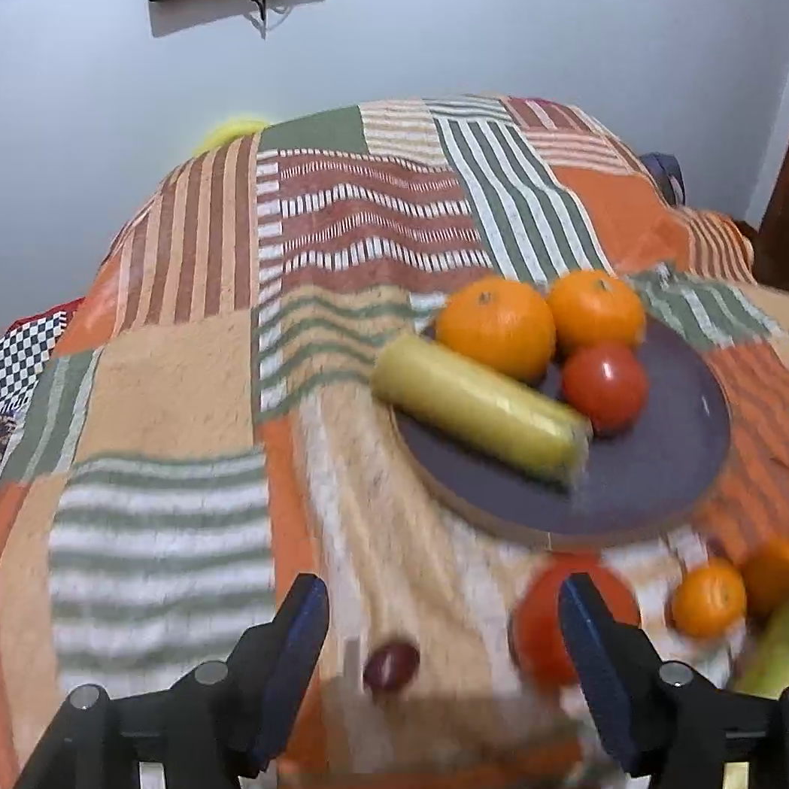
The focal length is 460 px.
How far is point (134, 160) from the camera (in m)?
0.76
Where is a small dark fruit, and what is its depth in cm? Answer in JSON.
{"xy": [392, 664], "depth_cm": 16.4}
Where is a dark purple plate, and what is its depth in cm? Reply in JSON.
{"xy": [671, 461], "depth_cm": 22.6}
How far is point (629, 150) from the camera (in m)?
0.47
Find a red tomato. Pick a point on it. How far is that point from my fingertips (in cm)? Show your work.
Where the fingertips would meet: pixel (445, 584), depth ≈ 13.1 cm
Red tomato: pixel (605, 387), depth ≈ 22.0 cm
Ahead = object depth - fingertip depth = 22.0 - 13.1 = 8.9 cm
Right of the fingertips ≈ 8.0 cm
Down from the fingertips ≈ -7.3 cm
Total distance = √(ahead² + right² + down²) = √(8.9² + 8.0² + (-7.3)²) = 14.0 cm
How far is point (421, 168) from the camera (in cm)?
39.2
